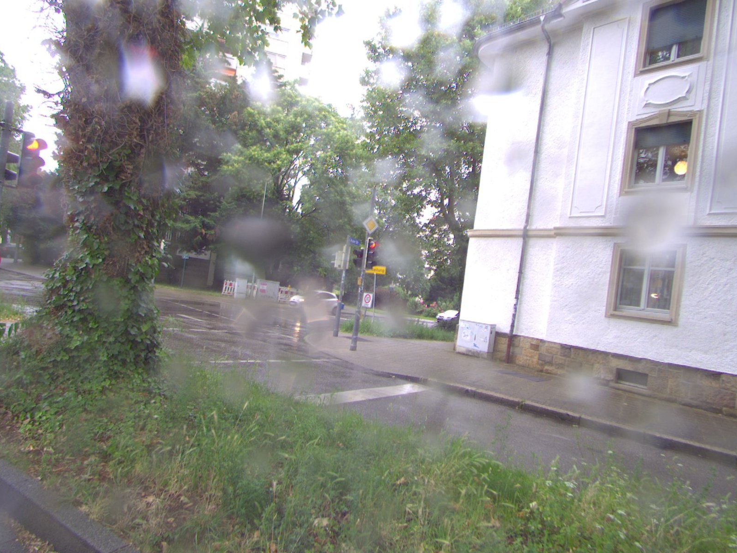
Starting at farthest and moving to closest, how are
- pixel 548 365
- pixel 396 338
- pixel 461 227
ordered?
pixel 461 227 → pixel 396 338 → pixel 548 365

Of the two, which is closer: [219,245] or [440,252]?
[440,252]

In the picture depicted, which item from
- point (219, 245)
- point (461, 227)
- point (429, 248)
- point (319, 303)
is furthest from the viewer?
point (219, 245)

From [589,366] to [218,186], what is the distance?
2911cm

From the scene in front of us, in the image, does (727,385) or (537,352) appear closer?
(727,385)

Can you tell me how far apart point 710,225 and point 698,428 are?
15.4 feet

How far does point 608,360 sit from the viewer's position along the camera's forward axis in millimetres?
11313

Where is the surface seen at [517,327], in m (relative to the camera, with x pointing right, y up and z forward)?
(4.40, -1.45, 13.51)

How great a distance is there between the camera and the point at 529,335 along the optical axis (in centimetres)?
1325

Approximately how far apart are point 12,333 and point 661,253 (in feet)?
44.2

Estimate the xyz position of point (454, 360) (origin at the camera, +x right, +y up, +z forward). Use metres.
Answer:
(2.40, -2.28, 12.79)

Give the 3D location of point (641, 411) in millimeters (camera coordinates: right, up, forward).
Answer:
(5223, -2496, 8747)

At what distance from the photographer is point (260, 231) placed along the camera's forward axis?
32.7 metres

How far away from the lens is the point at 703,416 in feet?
30.1

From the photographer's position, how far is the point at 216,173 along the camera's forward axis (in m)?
34.9

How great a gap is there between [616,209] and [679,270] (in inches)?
80.6

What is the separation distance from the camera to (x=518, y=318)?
1353 centimetres

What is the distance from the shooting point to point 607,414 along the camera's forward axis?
8.13 m

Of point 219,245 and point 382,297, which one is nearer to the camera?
point 219,245

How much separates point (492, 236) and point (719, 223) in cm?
573

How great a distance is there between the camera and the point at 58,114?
419 cm

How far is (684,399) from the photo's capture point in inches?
398

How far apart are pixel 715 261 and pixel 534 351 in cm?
471
